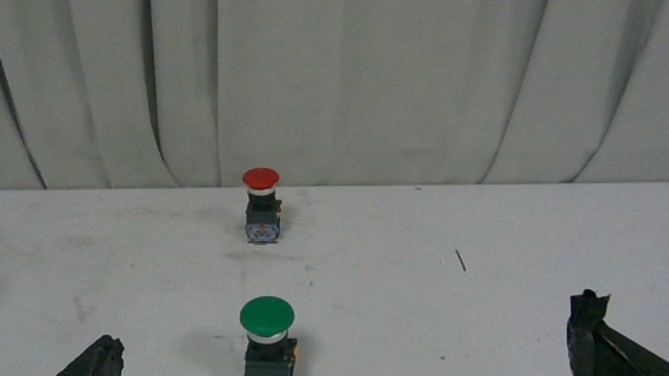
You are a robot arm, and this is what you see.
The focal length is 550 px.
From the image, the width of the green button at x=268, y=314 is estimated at 36 millimetres.
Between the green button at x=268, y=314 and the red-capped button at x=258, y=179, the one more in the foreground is the green button.
